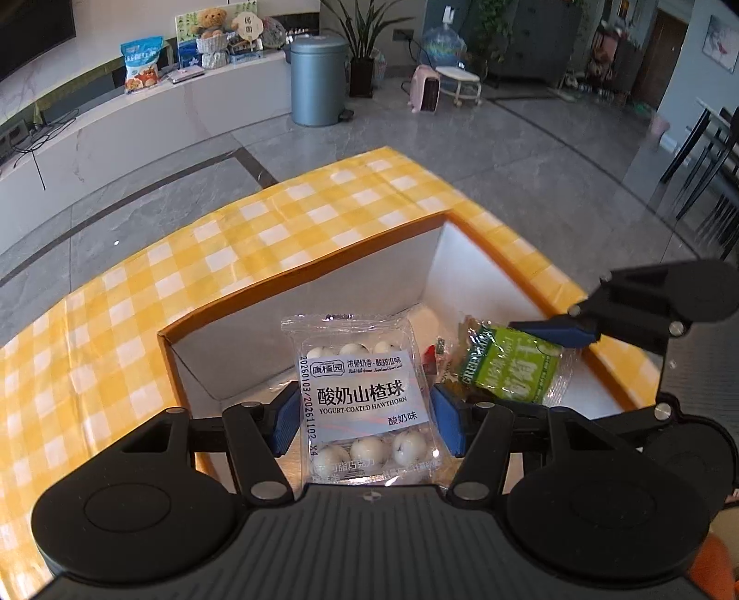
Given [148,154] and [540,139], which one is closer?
[148,154]

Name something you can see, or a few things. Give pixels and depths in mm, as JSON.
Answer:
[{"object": "open orange-rimmed white box", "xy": [323, 296], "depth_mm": 220}, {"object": "grey bin", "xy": [318, 78], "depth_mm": 1156}, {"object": "yellow checked cloth", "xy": [139, 285], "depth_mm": 301}, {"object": "raisin packet", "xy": [510, 365], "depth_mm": 170}, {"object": "white TV bench", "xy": [139, 119], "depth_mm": 959}]

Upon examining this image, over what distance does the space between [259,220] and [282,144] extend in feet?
3.43

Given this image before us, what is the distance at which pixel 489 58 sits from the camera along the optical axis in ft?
6.00

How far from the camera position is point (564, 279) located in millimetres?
362

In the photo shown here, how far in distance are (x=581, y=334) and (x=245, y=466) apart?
0.538 feet

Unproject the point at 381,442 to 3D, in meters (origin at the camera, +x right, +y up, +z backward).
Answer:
(0.004, -0.052, -0.128)

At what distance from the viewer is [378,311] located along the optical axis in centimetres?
28.6

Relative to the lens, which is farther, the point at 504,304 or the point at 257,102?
the point at 257,102

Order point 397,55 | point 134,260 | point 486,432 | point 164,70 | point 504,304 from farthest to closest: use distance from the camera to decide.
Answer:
point 397,55 → point 164,70 → point 134,260 → point 504,304 → point 486,432

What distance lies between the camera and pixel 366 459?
0.12m

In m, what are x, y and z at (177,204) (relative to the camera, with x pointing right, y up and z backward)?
(-0.648, 0.350, -0.983)

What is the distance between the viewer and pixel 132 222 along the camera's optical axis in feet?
3.05

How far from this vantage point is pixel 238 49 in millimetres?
1098

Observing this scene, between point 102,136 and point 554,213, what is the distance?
1.75 meters

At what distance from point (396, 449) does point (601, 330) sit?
4.75 inches

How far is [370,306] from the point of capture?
0.885ft

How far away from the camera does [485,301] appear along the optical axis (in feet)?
0.83
